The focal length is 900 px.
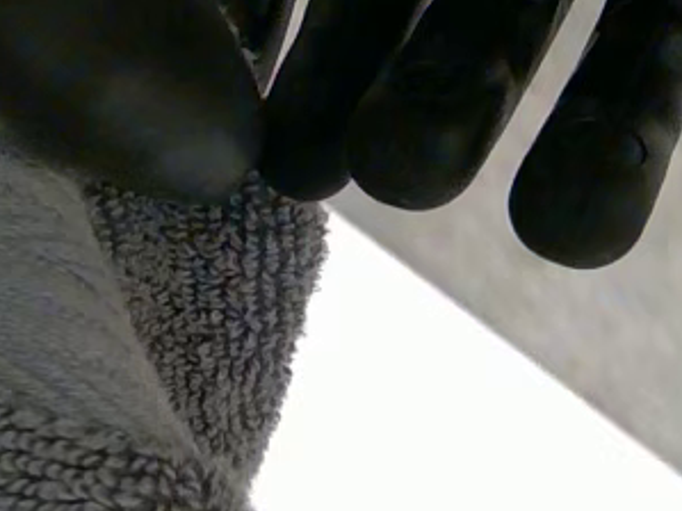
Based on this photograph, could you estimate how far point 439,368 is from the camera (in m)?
0.59

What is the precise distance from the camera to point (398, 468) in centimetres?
49.0

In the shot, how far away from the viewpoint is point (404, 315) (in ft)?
2.06

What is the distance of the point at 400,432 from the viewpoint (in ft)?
1.68

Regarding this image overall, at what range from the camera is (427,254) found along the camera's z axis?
711mm

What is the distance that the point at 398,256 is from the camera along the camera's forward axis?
2.356 ft

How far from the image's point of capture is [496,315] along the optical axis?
0.70 metres

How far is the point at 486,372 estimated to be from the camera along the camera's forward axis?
24.25 inches

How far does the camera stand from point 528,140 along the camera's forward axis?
2.187 feet
